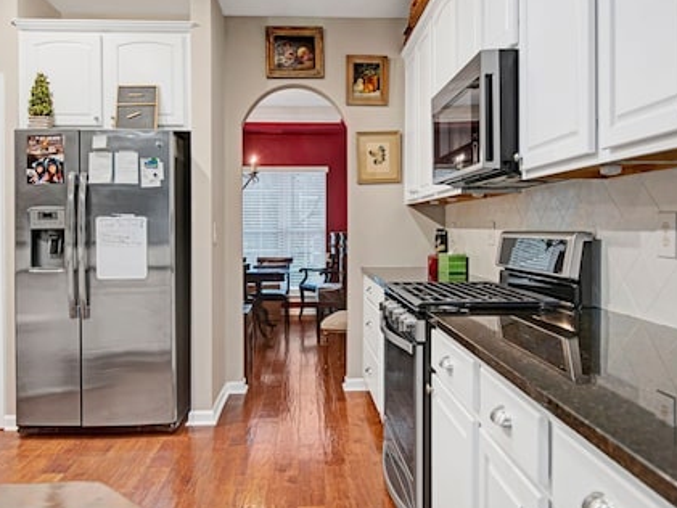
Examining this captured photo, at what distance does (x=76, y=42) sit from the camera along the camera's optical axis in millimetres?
3406

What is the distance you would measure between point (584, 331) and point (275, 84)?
3092 millimetres

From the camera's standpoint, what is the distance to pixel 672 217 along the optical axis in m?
1.55

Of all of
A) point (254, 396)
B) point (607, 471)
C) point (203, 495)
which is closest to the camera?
point (607, 471)

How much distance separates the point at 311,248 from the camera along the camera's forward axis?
7967 mm

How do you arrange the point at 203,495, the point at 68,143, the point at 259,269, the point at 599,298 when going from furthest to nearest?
1. the point at 259,269
2. the point at 68,143
3. the point at 203,495
4. the point at 599,298

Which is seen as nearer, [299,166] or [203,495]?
[203,495]

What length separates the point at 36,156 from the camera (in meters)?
3.21

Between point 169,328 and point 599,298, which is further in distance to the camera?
point 169,328

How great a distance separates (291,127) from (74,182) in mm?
4695

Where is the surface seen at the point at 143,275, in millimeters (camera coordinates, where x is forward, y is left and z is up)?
(3262, 1130, -124)

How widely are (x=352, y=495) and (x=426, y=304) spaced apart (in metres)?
1.11

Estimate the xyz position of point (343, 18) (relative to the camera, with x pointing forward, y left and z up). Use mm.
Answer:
(4035, -35, 1724)

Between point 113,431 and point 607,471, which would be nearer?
point 607,471

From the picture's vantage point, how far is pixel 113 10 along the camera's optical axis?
12.5 ft

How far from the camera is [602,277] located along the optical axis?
192 centimetres

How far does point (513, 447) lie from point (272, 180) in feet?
22.6

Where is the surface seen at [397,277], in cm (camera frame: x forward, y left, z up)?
(334, -35, -14)

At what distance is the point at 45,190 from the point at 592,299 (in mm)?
2904

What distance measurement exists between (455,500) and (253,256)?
21.4 feet

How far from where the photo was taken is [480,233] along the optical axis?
10.9 feet

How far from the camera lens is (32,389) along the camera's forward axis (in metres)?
3.29

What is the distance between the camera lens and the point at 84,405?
3.30 metres
